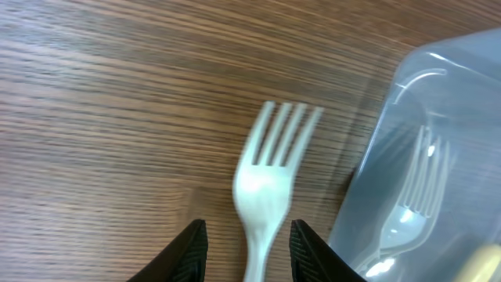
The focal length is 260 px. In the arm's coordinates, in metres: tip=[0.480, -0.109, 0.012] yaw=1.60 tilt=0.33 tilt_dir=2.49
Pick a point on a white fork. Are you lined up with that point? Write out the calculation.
White fork: at (264, 173)
Spot straight below the gripper: (239, 206)
Error right in the image ≈ 0.011 m
Error up in the image ≈ 0.015 m
Image right, in the arm's axes = (cos(yaw), sin(yaw)) = (cos(1.60), sin(1.60)) = (-0.029, 1.000)
Image up, in the arm's axes = (-sin(yaw), cos(yaw)) = (-1.000, -0.029)
Move = error right × image right + error up × image up = 0.011 × (-0.029, 1.000) + 0.015 × (-1.000, -0.029) = (-0.015, 0.011) m
New position = tip + move = (0.480, -0.109) + (-0.015, 0.011) = (0.465, -0.098) m
Length of the move = √((-0.015)² + 0.011²) = 0.019 m
Lined up (within 0.02 m)? 0.019 < 0.02, so yes
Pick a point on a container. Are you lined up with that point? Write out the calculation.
Container: at (442, 103)
Spot straight below the gripper: (239, 206)
Error right in the image ≈ 0.103 m
Error up in the image ≈ 0.047 m
Image right, in the arm's axes = (cos(yaw), sin(yaw)) = (cos(1.60), sin(1.60)) = (-0.029, 1.000)
Image up, in the arm's axes = (-sin(yaw), cos(yaw)) = (-1.000, -0.029)
Move = error right × image right + error up × image up = 0.103 × (-0.029, 1.000) + 0.047 × (-1.000, -0.029) = (-0.050, 0.102) m
New position = tip + move = (0.480, -0.109) + (-0.050, 0.102) = (0.430, -0.007) m
Length of the move = √((-0.050)² + 0.102²) = 0.114 m
Lined up (within 0.02 m)? 0.114 ≥ 0.02, so no
